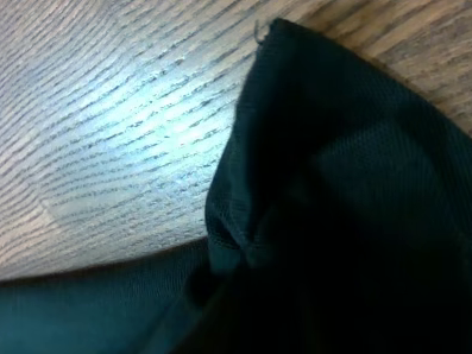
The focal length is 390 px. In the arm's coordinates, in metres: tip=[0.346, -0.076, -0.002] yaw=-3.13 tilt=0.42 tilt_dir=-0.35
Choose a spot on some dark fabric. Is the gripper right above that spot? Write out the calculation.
Dark fabric: pixel (388, 251)
Spot straight below the gripper: (289, 258)
Offset right in the image ≈ 0.025 m
Offset up in the image ≈ 0.009 m
Image right, in the arm's axes = (cos(yaw), sin(yaw)) = (cos(-3.13), sin(-3.13)) = (-1.000, -0.012)
Image up, in the arm's axes = (-sin(yaw), cos(yaw)) = (0.012, -1.000)
Move = offset right × image right + offset up × image up = 0.025 × (-1.000, -0.012) + 0.009 × (0.012, -1.000) = (-0.025, -0.009) m
New position = tip + move = (0.346, -0.076) + (-0.025, -0.009) = (0.321, -0.085) m
Length of the move = √((-0.025)² + (-0.009)²) = 0.027 m
Lined up (within 0.02 m)? 0.027 ≥ 0.02, so no
